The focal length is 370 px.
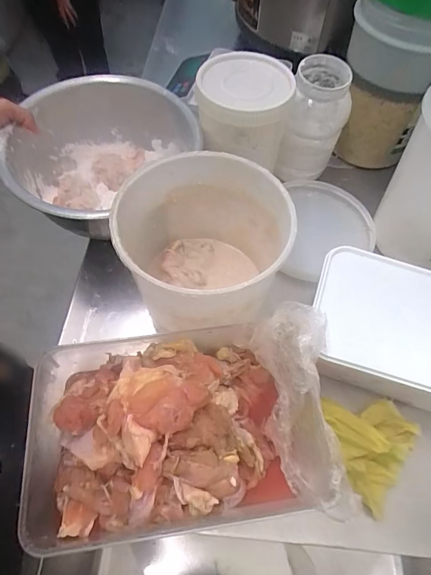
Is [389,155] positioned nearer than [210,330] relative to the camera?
No

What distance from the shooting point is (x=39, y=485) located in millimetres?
341

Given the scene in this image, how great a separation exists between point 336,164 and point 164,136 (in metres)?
0.284

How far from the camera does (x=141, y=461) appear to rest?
0.997 ft

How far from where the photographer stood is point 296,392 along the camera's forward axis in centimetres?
34.2

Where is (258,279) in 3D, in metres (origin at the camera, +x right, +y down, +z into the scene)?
(0.037, -0.007, 0.319)

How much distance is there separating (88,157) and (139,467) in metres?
0.453

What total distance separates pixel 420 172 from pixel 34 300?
4.438 feet

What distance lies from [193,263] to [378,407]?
272 mm

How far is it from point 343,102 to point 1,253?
4.727 ft

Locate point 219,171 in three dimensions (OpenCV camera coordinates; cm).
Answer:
(0.4, -12.7, 40.5)

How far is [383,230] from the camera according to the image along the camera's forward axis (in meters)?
0.520

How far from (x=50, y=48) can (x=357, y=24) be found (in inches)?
68.25

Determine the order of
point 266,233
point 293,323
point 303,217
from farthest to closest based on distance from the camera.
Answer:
point 303,217, point 266,233, point 293,323

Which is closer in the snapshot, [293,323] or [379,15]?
[293,323]

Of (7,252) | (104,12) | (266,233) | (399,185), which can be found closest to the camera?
(266,233)

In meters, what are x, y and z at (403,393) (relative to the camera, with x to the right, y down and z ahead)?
(0.205, 0.115, 0.405)

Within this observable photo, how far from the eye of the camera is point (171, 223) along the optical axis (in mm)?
455

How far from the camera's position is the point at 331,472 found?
1.015 ft

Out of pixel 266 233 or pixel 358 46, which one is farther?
pixel 358 46

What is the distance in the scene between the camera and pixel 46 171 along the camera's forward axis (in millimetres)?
533

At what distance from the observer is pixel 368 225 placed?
21.92 inches

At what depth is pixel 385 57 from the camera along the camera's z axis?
0.516 metres
